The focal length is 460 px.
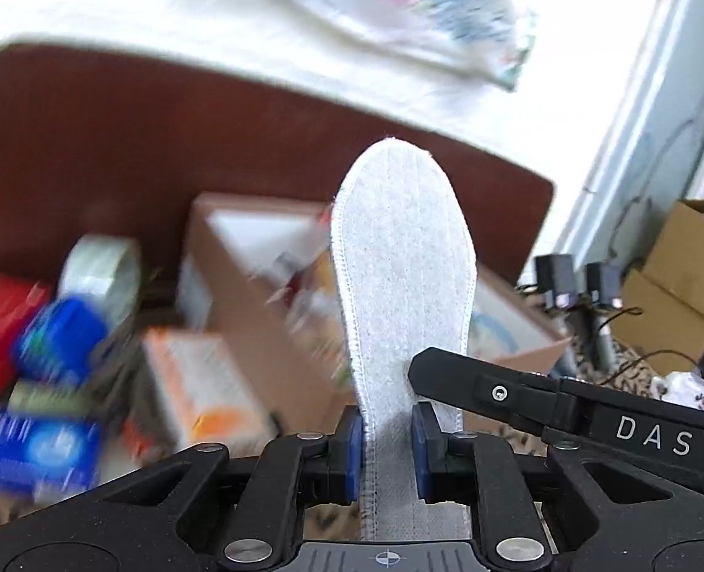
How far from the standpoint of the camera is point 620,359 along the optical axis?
2.424 feet

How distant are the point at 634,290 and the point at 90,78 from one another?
1514mm

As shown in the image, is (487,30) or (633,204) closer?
(487,30)

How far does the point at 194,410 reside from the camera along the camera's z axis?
283 mm

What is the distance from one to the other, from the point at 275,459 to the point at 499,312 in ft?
1.459

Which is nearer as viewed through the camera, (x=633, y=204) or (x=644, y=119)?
(x=644, y=119)

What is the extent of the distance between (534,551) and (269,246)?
0.450 metres

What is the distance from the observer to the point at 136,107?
13.84 inches

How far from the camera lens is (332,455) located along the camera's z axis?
0.323 ft

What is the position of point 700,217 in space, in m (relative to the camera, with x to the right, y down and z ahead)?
(1.084, -0.229, 1.140)

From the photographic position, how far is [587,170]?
91.6 cm

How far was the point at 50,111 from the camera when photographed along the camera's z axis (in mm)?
306

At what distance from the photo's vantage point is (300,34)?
0.422 meters

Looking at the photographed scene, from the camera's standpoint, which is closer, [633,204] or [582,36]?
[582,36]

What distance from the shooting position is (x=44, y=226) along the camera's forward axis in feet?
1.145

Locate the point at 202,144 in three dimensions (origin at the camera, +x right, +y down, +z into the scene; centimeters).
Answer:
(-14.1, -13.3, 40.5)

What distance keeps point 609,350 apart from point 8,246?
0.826 metres

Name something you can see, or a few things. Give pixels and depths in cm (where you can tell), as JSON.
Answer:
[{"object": "brown headboard", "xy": [180, 133], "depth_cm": 38.8}, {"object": "orange-white box", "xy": [205, 387], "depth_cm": 30.8}, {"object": "tape roll", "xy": [103, 272], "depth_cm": 33.3}, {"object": "open cardboard box", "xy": [242, 281], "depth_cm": 33.1}, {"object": "grey felt insole", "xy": [403, 257]}]
